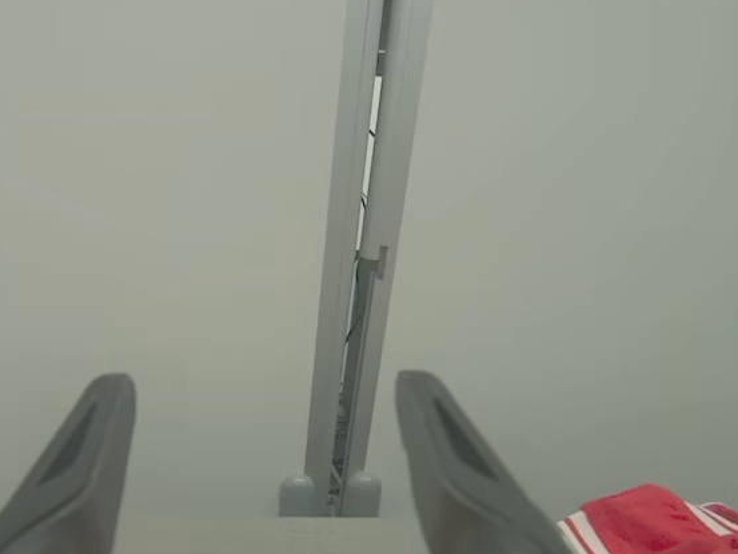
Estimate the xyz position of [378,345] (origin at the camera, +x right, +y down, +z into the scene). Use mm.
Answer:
(8, 72, 696)

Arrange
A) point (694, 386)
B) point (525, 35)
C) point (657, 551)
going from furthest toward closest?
point (694, 386), point (525, 35), point (657, 551)

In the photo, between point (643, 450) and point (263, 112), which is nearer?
point (263, 112)

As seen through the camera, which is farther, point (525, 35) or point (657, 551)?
point (525, 35)

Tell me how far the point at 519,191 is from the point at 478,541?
626 millimetres

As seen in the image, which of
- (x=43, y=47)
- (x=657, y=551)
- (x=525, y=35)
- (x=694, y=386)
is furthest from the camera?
(x=694, y=386)

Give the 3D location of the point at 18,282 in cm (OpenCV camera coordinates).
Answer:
(-33.0, 0.5, 58.8)

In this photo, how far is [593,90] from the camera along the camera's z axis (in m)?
0.663

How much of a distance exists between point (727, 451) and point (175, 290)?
0.647 metres

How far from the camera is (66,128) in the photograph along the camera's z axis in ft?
1.838

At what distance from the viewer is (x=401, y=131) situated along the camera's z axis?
63.4cm

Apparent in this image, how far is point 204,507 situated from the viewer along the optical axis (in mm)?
697

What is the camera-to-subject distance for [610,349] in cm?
74.3

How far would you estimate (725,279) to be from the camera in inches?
29.28

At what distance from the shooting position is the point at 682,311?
29.37 inches

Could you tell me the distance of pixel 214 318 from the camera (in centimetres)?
63.8

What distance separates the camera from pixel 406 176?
2.130ft

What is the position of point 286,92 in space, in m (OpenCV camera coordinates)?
(-0.075, -0.164, 0.594)

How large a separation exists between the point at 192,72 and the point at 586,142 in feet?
1.238

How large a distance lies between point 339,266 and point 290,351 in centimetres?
10.0

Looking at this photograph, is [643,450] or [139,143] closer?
[139,143]
